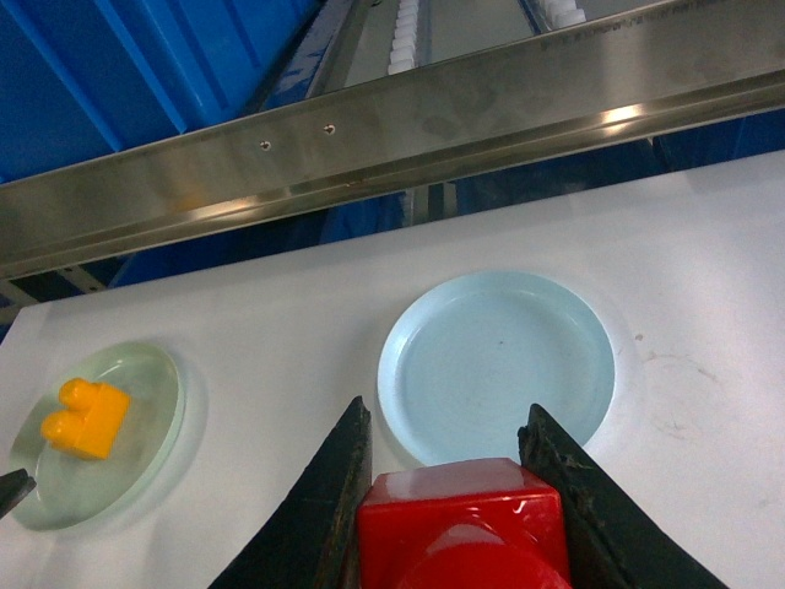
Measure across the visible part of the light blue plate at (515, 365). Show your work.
Actual size ~ 18.2 cm
Opposite edges: (378, 371), (613, 361)
Size in the image = sqrt((613 - 378)**2 + (371 - 361)**2) = 235 px
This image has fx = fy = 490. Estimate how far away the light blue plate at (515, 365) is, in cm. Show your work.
Distance from the camera = focal length * actual size / size in the image = 490 * 18.2 / 235 = 37.9 cm
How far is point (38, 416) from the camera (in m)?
0.492
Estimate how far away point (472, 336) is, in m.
0.418
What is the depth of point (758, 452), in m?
0.316
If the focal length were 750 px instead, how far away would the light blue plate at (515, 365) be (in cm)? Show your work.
Distance from the camera = focal length * actual size / size in the image = 750 * 18.2 / 235 = 58.1 cm
